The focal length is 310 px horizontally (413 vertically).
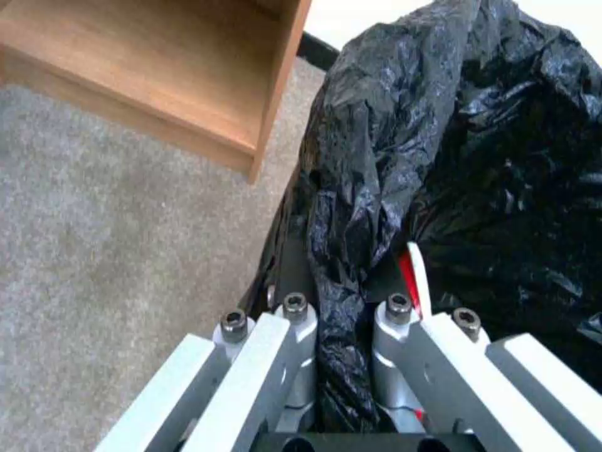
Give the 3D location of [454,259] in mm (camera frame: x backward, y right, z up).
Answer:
(-212, 106, -15)

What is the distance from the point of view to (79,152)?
44.8 cm

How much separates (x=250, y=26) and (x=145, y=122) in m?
0.246

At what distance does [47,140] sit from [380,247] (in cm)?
52.2

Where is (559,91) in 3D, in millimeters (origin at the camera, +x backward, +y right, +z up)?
(-157, 134, 54)

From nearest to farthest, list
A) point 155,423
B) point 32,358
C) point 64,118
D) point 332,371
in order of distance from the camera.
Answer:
point 155,423 → point 332,371 → point 32,358 → point 64,118

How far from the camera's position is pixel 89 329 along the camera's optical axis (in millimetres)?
374

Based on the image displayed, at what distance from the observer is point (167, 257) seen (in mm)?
441

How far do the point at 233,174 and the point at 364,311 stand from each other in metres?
0.469

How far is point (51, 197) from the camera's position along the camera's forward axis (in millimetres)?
411

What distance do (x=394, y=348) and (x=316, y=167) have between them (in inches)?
2.27

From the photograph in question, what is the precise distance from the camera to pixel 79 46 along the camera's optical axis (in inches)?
17.38

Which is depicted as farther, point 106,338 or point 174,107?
point 174,107

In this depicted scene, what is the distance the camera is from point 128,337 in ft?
1.269

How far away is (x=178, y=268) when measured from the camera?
0.442 m

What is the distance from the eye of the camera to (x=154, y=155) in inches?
19.40

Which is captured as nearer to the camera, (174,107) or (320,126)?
(320,126)

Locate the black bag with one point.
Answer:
(452,139)
